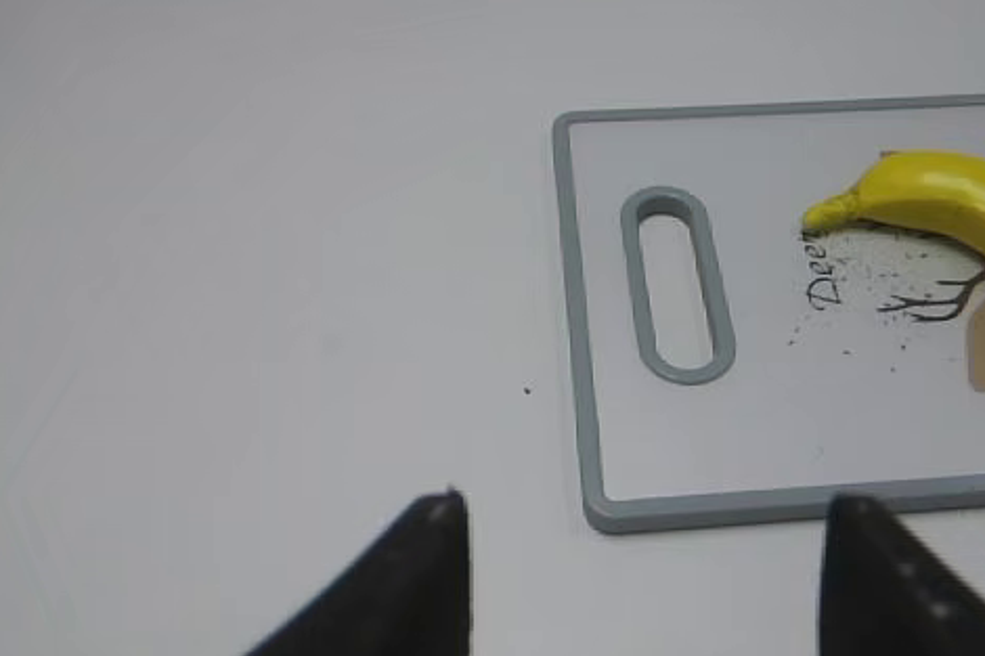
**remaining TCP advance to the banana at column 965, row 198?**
33.4 centimetres more.

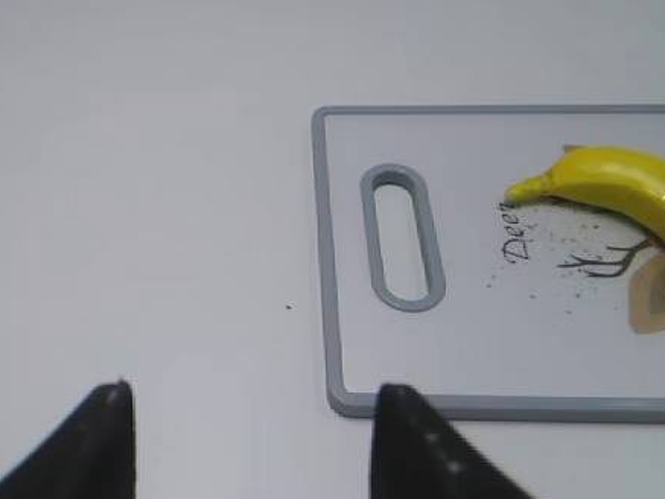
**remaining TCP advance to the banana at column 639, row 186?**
30.6 centimetres more.

